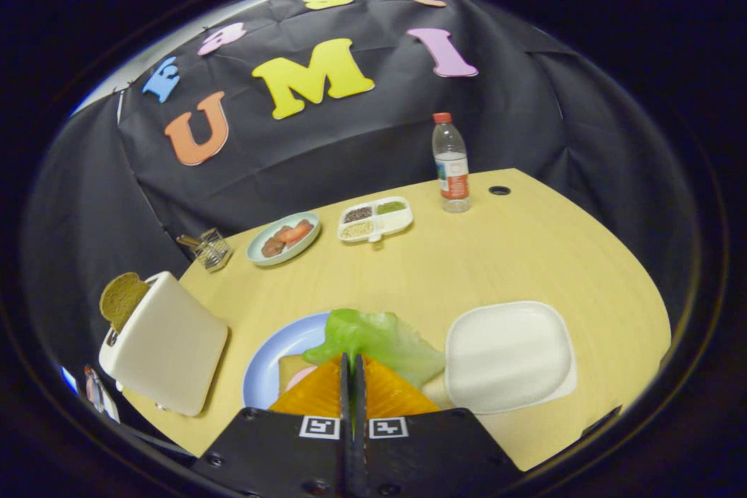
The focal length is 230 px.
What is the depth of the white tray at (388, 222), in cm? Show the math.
Real size ~ 16.2 cm
Edges: (338, 228), (412, 213)
Size in pixels = sqrt((412 - 338)**2 + (228 - 213)**2) = 76 px
Distance from the camera = focal length * real size / size in pixels = 230 * 16.2 / 76 = 49.0 cm
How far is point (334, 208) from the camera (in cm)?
64.7
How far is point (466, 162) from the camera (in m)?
0.355
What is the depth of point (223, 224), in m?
0.817
